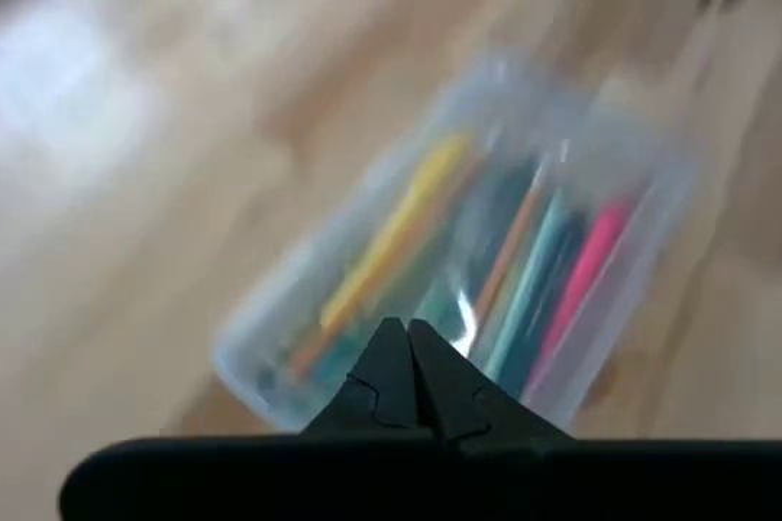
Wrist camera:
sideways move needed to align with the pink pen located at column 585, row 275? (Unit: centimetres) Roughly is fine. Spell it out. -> right ten centimetres
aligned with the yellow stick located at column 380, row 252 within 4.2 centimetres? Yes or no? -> yes
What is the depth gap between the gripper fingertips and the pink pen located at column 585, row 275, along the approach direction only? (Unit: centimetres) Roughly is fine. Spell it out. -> thirteen centimetres
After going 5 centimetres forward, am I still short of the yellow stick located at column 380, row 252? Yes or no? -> yes
